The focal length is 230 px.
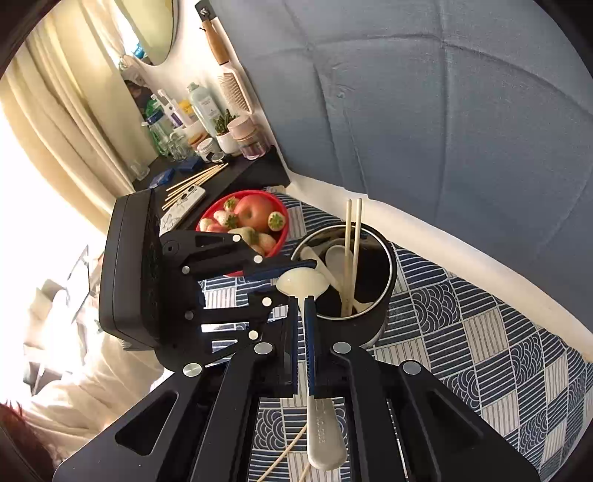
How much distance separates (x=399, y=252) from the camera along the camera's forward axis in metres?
0.354

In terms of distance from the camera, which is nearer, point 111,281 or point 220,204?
point 111,281

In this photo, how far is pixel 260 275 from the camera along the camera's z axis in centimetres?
17.4

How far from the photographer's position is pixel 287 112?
38.0cm

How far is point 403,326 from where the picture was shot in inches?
11.36

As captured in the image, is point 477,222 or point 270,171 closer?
point 477,222

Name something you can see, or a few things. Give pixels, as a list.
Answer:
- black utensil cup (371, 297)

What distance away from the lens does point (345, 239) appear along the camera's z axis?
215mm

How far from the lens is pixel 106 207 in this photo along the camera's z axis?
650 millimetres

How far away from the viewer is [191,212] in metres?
0.469

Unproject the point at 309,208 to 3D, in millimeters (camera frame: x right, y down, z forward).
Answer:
(28, -77, 457)

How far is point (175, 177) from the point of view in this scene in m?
0.615

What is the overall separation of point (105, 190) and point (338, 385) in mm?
967

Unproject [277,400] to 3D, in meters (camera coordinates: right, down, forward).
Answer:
(-0.027, 0.223, 0.274)

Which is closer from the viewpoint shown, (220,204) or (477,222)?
(477,222)

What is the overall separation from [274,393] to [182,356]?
0.095 meters

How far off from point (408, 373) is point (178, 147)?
2.613 feet

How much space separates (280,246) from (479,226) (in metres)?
0.318
